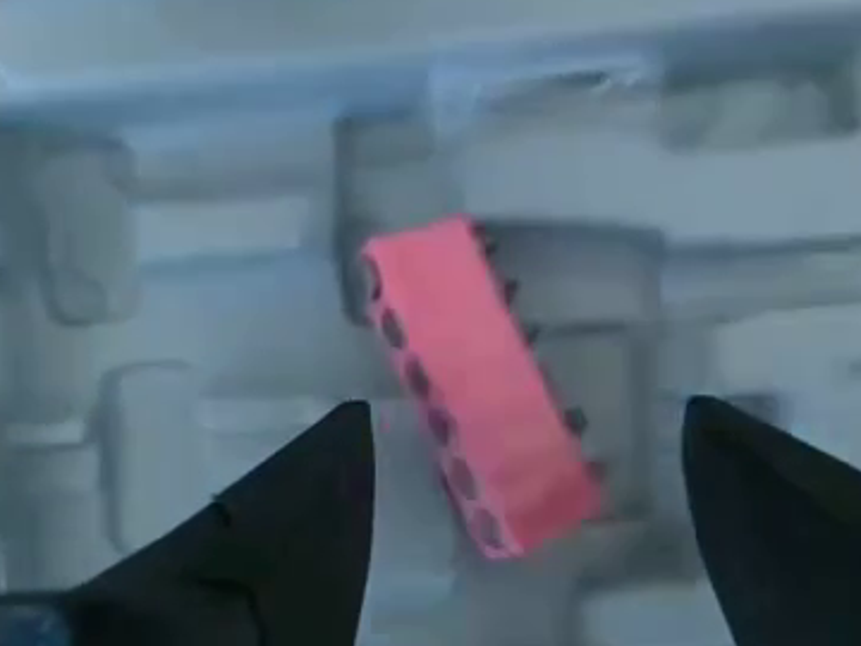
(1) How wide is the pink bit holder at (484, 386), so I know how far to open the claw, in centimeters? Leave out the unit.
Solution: 1.8
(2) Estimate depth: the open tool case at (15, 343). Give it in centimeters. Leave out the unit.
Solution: 12.6
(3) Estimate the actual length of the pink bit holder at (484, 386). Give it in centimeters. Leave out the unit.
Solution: 4.8
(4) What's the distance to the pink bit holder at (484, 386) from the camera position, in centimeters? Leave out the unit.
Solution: 11.0
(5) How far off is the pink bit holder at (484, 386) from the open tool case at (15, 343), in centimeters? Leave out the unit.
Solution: 7.8
